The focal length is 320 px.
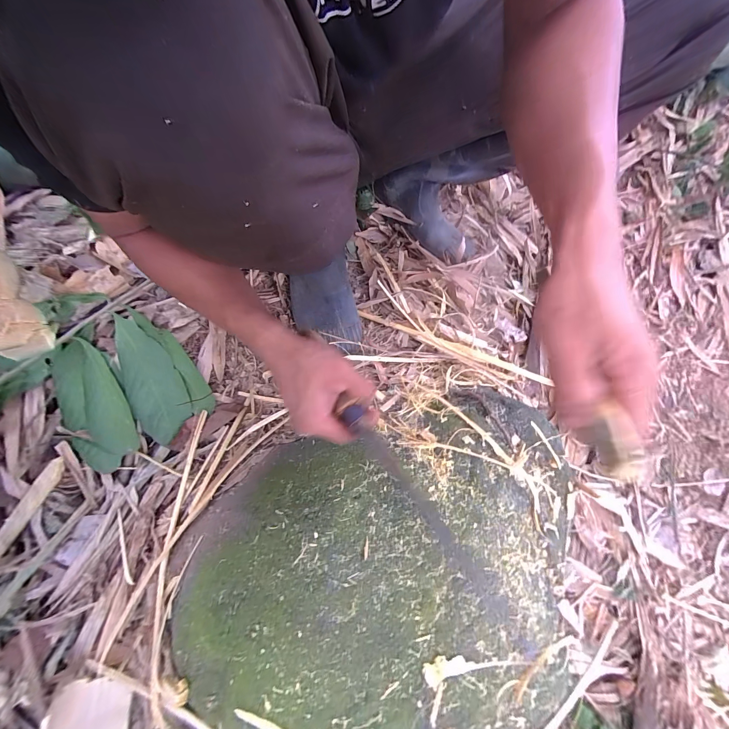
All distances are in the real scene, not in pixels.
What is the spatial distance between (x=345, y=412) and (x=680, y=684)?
0.95m

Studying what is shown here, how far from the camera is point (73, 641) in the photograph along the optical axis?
0.39 meters

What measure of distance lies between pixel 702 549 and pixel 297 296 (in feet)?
3.57

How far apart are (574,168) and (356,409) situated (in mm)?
259

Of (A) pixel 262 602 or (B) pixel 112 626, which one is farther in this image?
(B) pixel 112 626

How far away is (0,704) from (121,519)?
0.23 m

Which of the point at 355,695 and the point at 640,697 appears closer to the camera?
the point at 355,695

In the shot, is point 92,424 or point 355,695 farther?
point 92,424

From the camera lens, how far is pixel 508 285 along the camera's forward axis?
701mm

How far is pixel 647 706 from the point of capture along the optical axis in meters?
0.62

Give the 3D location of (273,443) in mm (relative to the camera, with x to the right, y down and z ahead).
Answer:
(-132, 114, 460)

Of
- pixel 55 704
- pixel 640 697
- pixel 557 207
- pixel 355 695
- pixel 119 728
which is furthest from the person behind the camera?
pixel 640 697

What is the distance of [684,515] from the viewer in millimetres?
771

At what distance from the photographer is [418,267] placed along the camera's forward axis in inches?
23.06

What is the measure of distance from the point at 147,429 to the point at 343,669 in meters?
0.39

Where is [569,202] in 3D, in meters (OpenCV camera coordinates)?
(0.144, -0.114, 0.223)

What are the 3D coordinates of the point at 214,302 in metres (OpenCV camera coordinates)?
(-0.151, -0.063, 0.320)

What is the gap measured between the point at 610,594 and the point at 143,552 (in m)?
0.86

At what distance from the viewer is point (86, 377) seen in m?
0.44

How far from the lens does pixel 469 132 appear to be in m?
0.42

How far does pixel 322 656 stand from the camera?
0.29 meters

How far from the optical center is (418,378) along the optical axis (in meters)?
0.50

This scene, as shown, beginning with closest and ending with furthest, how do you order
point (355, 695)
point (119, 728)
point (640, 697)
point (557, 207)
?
point (557, 207) < point (355, 695) < point (119, 728) < point (640, 697)
